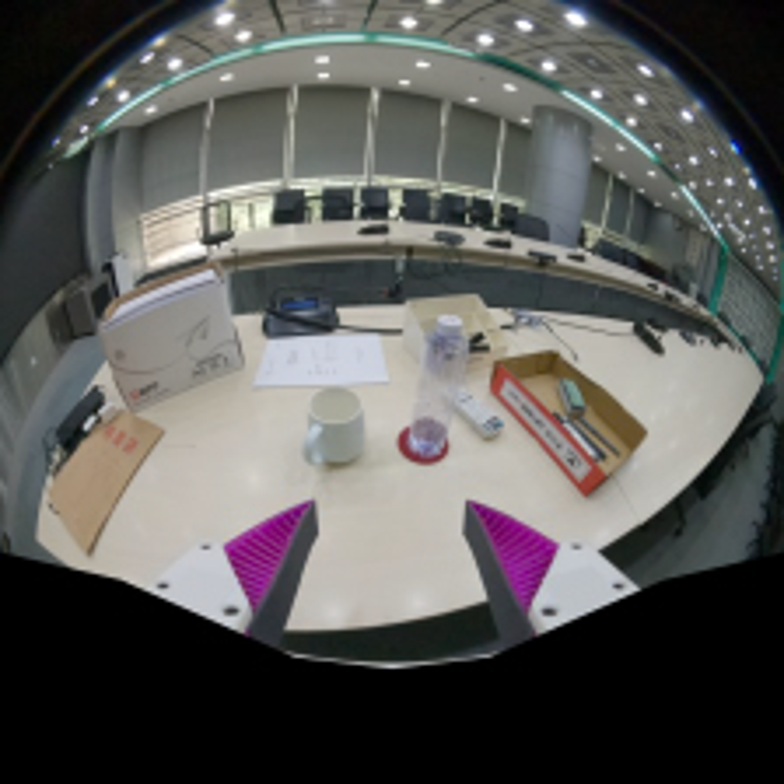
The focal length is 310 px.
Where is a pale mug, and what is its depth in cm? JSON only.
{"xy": [334, 428], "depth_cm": 42.2}
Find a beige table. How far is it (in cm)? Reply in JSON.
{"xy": [246, 474], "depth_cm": 44.4}
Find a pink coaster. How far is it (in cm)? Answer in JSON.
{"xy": [407, 449], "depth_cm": 51.4}
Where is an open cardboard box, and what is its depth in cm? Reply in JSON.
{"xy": [572, 418], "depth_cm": 59.3}
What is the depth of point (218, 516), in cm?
37.8
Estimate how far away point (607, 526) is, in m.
0.392
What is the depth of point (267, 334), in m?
0.769
